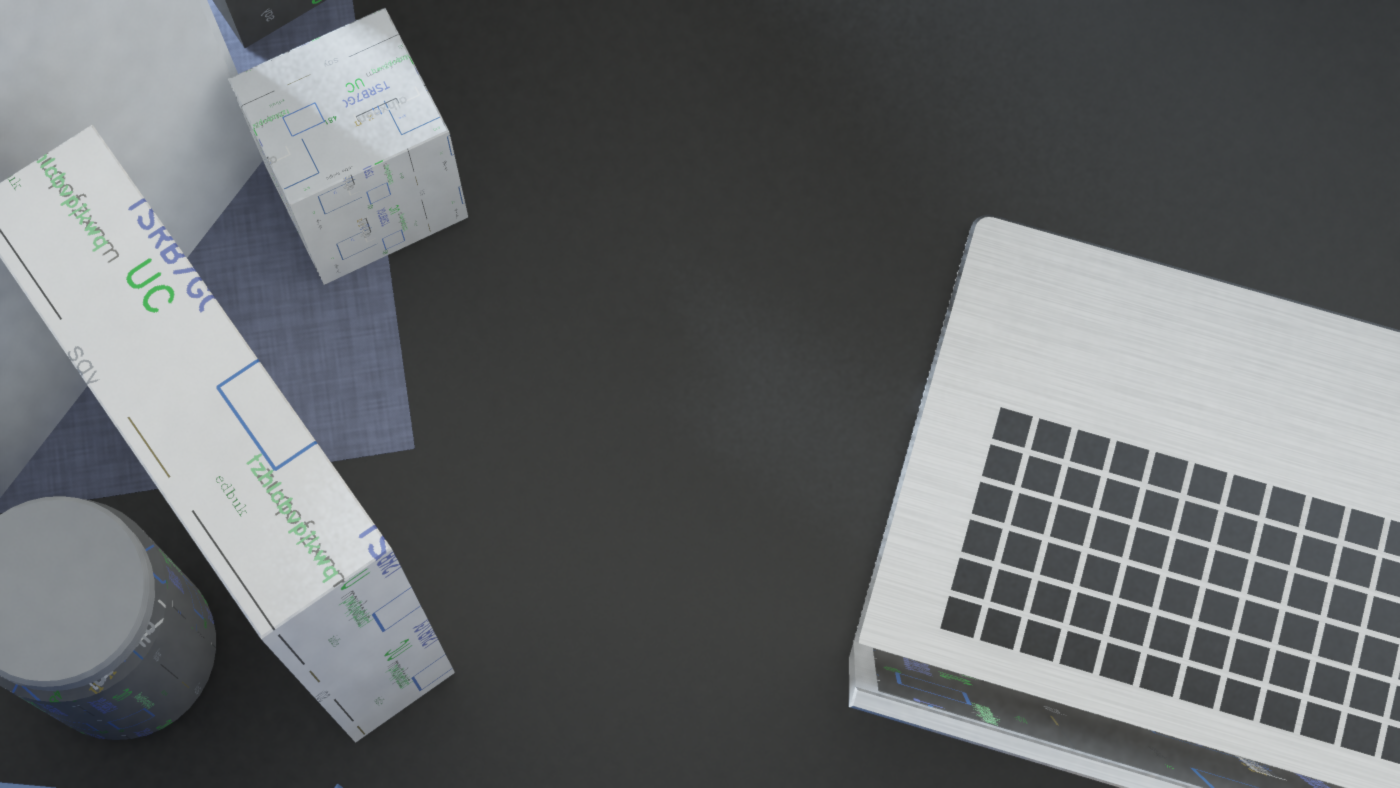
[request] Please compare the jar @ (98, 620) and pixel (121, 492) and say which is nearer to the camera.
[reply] It's the jar @ (98, 620).
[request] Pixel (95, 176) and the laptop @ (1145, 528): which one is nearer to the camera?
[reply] It's pixel (95, 176).
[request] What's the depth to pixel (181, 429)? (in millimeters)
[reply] The camera is 867 mm from pixel (181, 429).
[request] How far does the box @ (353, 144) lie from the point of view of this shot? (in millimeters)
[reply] It's 1069 mm away.
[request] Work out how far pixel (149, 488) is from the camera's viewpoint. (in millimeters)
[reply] I'd estimate 1141 mm.
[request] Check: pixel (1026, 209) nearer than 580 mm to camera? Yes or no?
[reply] no
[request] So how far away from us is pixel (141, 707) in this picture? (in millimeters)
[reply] Close to 1050 mm.
